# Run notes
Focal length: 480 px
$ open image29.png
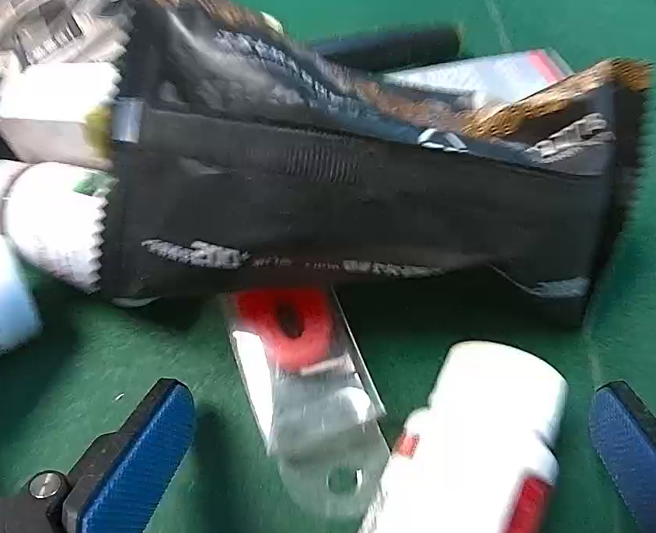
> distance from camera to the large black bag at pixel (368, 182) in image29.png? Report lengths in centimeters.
approx. 9.6 cm
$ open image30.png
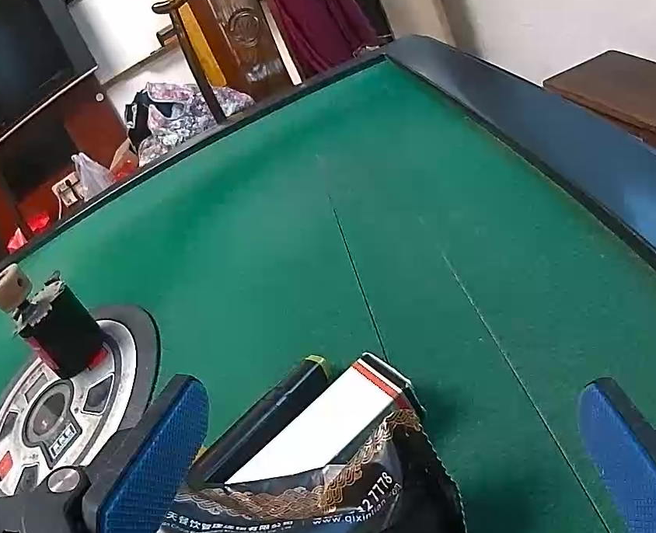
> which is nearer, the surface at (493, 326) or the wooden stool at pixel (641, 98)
the surface at (493, 326)
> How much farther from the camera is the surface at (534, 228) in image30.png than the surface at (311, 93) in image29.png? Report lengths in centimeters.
14.7 cm
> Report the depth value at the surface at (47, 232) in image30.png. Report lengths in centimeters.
approx. 64.6 cm
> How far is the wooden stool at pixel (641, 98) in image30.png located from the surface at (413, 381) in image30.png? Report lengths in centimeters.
approx. 89.4 cm
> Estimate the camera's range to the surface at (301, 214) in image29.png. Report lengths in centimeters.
approx. 9.9 cm
